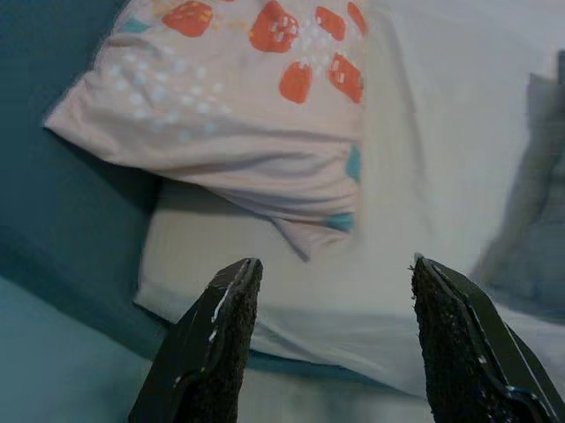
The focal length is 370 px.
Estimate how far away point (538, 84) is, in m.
0.58
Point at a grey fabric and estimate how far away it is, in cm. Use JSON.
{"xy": [75, 211], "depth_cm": 38.7}
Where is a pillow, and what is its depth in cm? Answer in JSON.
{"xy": [232, 97], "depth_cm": 39.9}
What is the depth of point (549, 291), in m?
0.35
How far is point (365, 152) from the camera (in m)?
0.53
